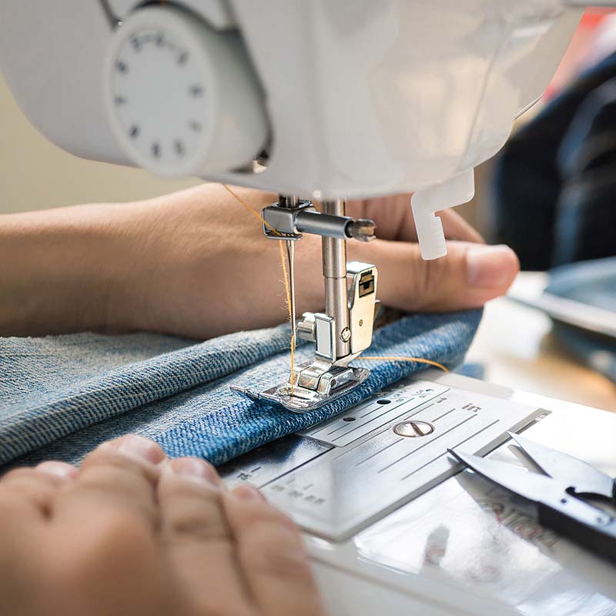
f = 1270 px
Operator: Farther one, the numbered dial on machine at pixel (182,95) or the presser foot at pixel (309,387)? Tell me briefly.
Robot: The presser foot.
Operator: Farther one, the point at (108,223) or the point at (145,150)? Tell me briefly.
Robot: The point at (108,223).
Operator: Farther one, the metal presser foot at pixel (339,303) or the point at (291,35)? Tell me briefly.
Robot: The metal presser foot at pixel (339,303).
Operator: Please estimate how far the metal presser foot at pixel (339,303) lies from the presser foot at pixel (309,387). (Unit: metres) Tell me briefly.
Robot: ~0.029 meters
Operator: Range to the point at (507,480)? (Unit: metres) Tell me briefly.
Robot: About 0.334 meters.
